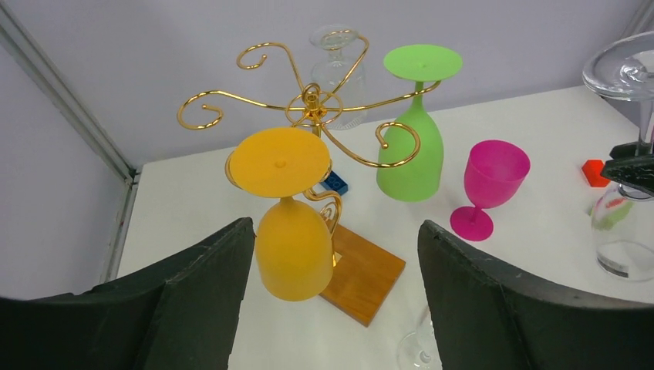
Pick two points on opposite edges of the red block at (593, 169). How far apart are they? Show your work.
True size ≈ 5.4 cm
Opposite edges: (590, 160), (599, 187)
Apparent size = sqrt((599 - 590)^2 + (187 - 160)^2) = 28 px
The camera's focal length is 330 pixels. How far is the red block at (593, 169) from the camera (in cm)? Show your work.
Distance from the camera = focal length * true size / apparent size = 330 * 5.4 / 28 = 63.6 cm
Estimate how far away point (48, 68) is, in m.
0.571
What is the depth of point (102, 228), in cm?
67.1
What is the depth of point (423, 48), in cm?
34.6
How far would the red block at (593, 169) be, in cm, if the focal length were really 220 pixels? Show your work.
Distance from the camera = focal length * true size / apparent size = 220 * 5.4 / 28 = 42.4 cm
